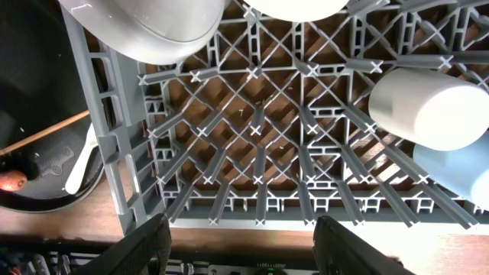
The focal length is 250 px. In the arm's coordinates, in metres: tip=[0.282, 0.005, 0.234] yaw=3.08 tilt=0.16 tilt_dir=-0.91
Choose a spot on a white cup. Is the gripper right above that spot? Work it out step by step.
White cup: at (429, 106)
Spot straight below the gripper: (259, 129)
Error right in the picture ≈ 0.128 m
Error up in the picture ≈ 0.029 m
Picture right, in the arm's axes = (cos(yaw), sin(yaw)) = (cos(3.08), sin(3.08)) = (-0.998, 0.062)
Picture up, in the arm's axes = (-sin(yaw), cos(yaw)) = (-0.062, -0.998)
Move = error right × picture right + error up × picture up = 0.128 × (-0.998, 0.062) + 0.029 × (-0.062, -0.998) = (-0.130, -0.021) m
New position = tip + move = (0.282, 0.005) + (-0.130, -0.021) = (0.152, -0.016) m
Distance to move = √((-0.130)² + (-0.021)²) = 0.132 m
Lined up (within 0.02 m)? 0.132 ≥ 0.02, so no
